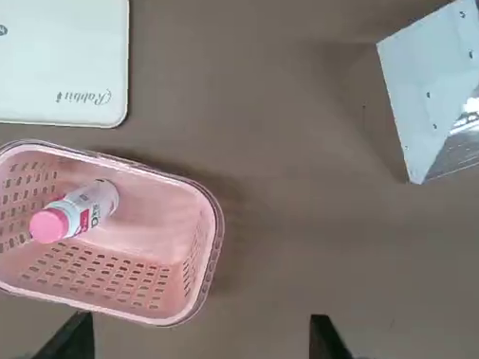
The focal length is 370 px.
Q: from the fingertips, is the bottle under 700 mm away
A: yes
